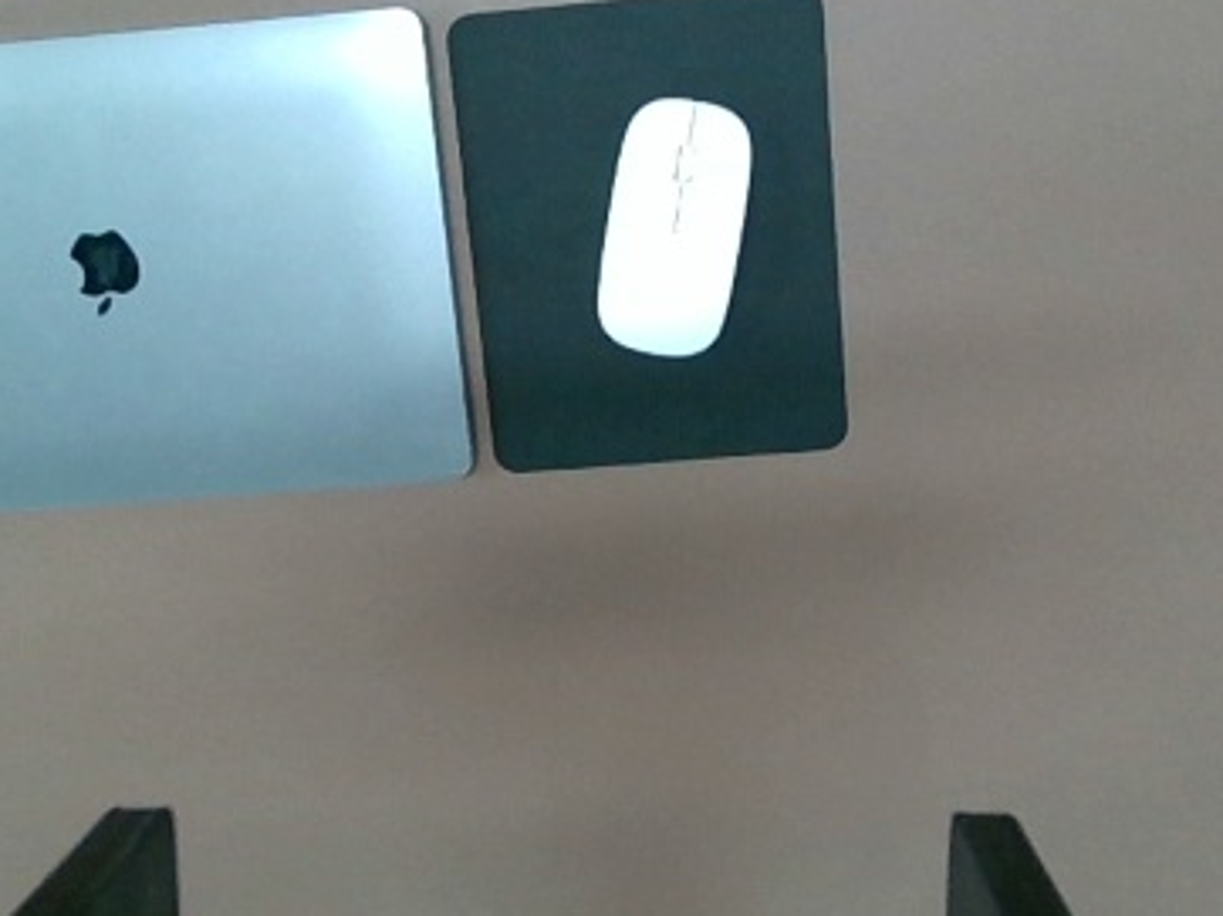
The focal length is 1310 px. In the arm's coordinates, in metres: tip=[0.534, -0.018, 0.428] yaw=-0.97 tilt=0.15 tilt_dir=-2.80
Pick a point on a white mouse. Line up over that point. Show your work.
White mouse: at (674, 234)
Spot straight below the gripper: (663, 263)
Error right in the image: about 0.005 m
Error up in the image: about 0.012 m
Image right, in the arm's axes = (cos(yaw), sin(yaw)) = (cos(-0.97), sin(-0.97)) = (0.565, -0.825)
Image up, in the arm's axes = (-sin(yaw), cos(yaw)) = (0.825, 0.565)
Move = error right * image right + error up * image up = 0.005 * (0.565, -0.825) + 0.012 * (0.825, 0.565) = (0.013, 0.003) m
New position = tip + move = (0.534, -0.018) + (0.013, 0.003) = (0.547, -0.015) m
Length of the move = sqrt(0.013^2 + 0.003^2) = 0.013 m
Already lined up (within 0.02 m)? 0.013 < 0.02, so yes
